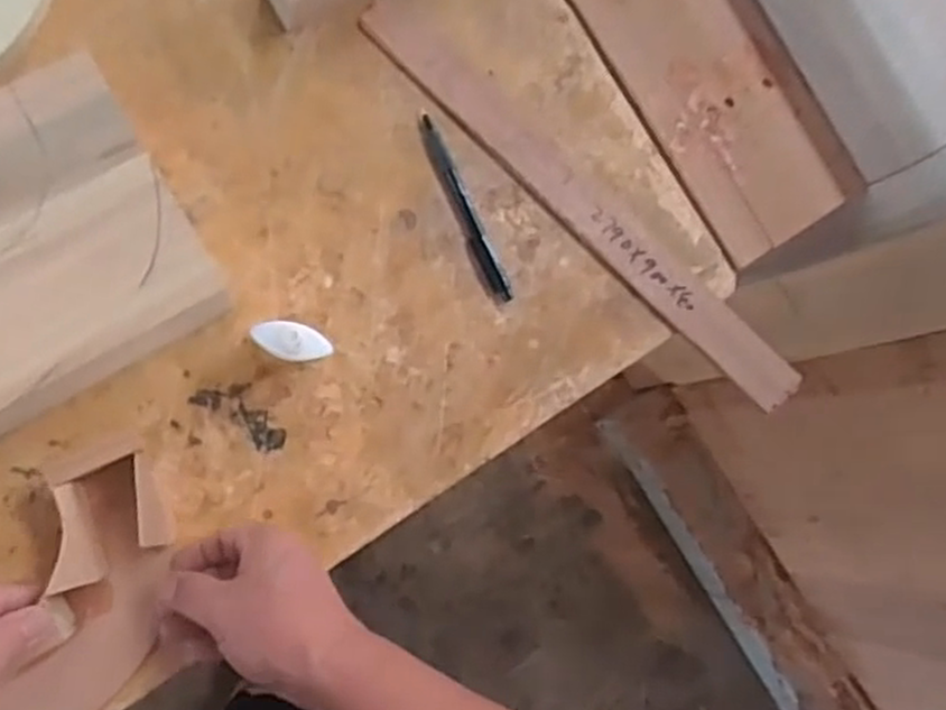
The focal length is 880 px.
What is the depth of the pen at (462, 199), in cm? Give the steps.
Edges: (420, 116), (505, 303)
Real size across the view: about 13.8 cm
Size in pixels = sqrt((505 - 420)^2 + (303 - 116)^2) = 205 px
Depth = focal length * real size / size in pixels = 880 * 13.8 / 205 = 59.2 cm
